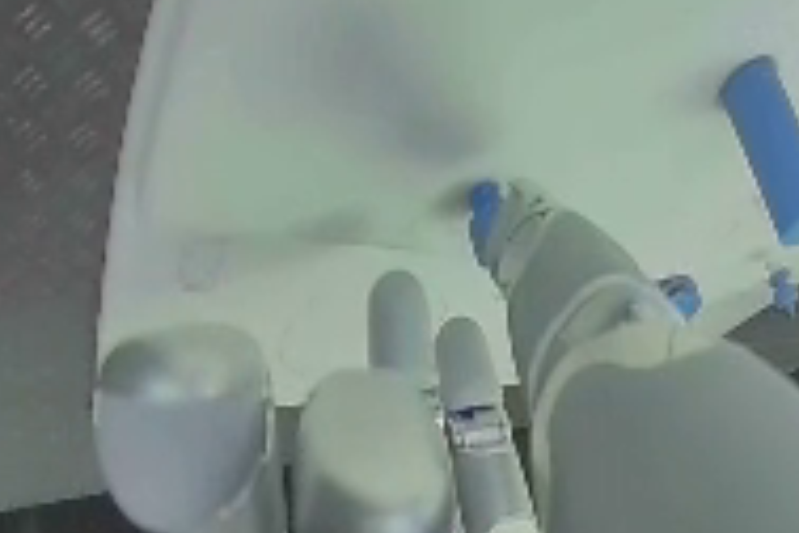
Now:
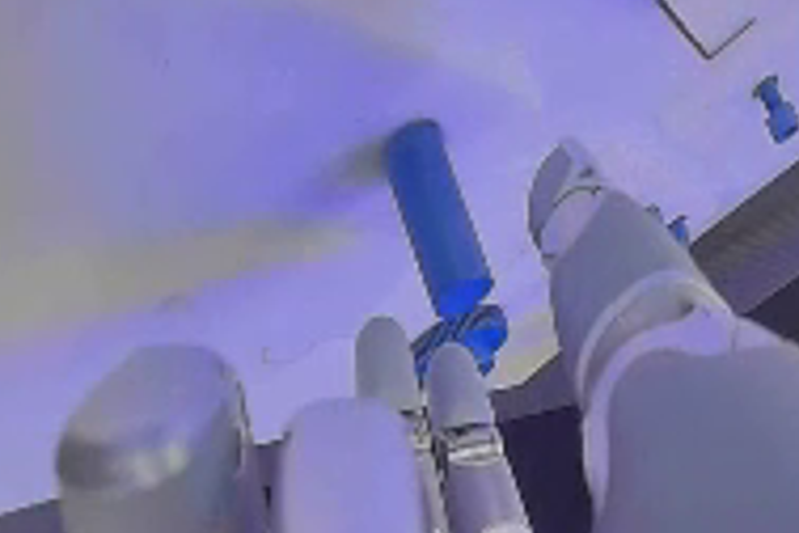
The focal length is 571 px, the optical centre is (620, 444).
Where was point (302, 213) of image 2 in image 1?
[620, 125]
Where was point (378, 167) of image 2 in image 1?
[715, 99]
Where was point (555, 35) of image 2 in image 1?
out of view
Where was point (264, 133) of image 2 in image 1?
[635, 23]
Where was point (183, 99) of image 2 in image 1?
out of view
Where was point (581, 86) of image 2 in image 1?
out of view
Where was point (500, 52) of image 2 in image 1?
out of view
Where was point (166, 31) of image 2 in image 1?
out of view
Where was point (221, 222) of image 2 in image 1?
[554, 108]
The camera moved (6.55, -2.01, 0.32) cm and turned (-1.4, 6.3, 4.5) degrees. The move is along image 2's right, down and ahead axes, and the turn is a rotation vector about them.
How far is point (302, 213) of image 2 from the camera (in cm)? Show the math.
In image 1: (620, 125)
Lens distortion: too large to triangulate
Depth by eye ≈ 13.7 cm
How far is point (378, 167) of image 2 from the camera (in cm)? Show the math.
In image 1: (715, 99)
Lens distortion: too large to triangulate
Depth by eye ≈ 14.0 cm
